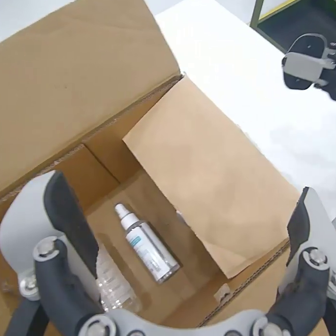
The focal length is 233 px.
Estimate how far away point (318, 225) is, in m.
0.097
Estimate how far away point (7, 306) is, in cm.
21.3
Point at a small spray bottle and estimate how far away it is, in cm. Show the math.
Pixel: (146, 247)
Edge pixels: (116, 204), (170, 276)
Size in the image = √((170 − 116)² + (276 − 204)²) = 90 px
Physical size ≈ 14.4 cm
Depth = focal length × physical size / size in the image = 233 × 14.4 / 90 = 37.3 cm
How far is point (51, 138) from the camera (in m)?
0.260
